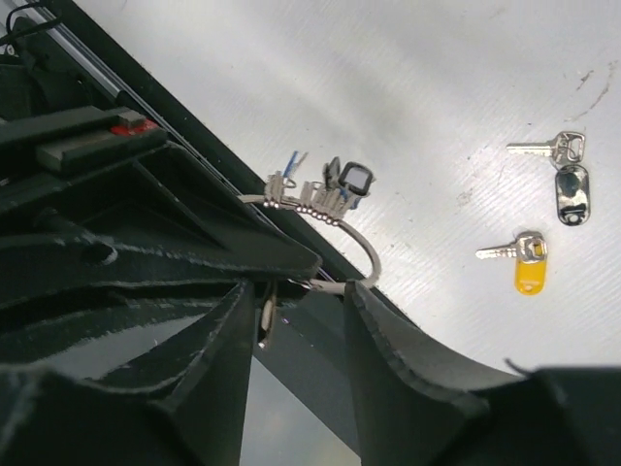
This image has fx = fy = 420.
Q: As the wrist camera sees it, which direction, left or right, brings the gripper toward contact with the yellow-headed key seen at (x=528, y=270)?
A: Right.
Q: If the wrist camera were remounted upside down, on which side of the yellow-headed key seen at (x=528, y=270) would the gripper show up in its photos, left or right?
A: Right.
